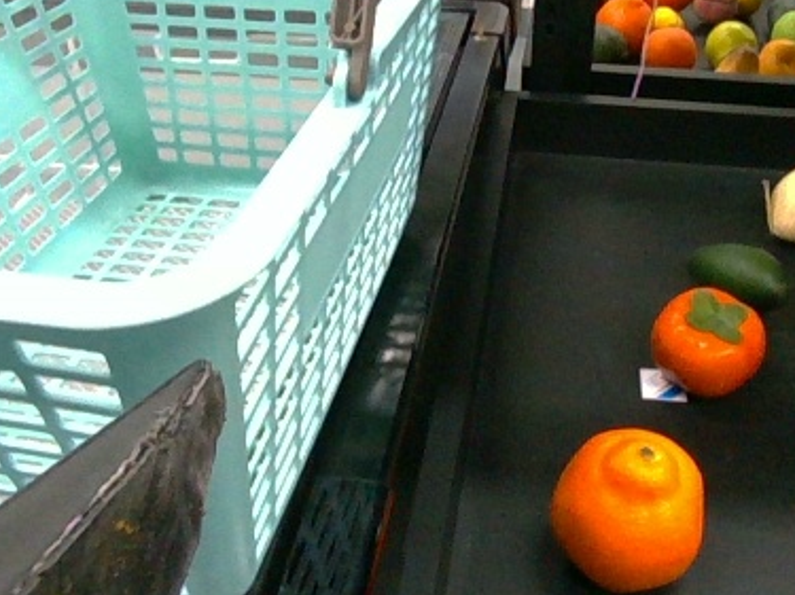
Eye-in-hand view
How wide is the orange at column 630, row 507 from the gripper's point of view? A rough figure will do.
92 mm

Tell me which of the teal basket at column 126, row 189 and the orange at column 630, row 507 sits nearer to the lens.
the orange

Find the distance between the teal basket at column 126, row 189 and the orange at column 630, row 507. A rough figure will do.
381 mm

